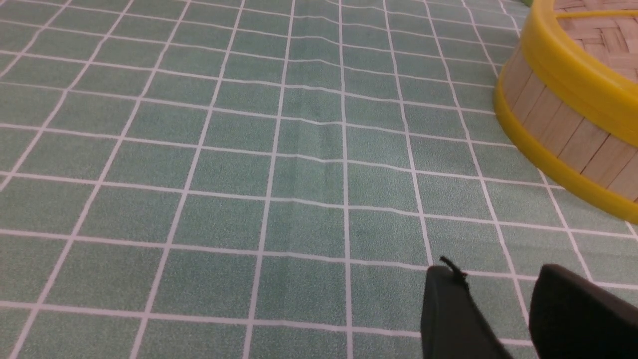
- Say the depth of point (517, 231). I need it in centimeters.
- 28.3 cm or so.
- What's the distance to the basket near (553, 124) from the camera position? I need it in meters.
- The camera is 0.305 m from the basket near (553, 124).
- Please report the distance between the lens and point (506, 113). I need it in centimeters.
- Maybe 35.3 cm.
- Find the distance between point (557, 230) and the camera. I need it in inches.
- Approximately 11.4 in.
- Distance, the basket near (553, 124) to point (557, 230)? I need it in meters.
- That's roughly 0.072 m.
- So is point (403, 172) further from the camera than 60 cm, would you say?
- No.
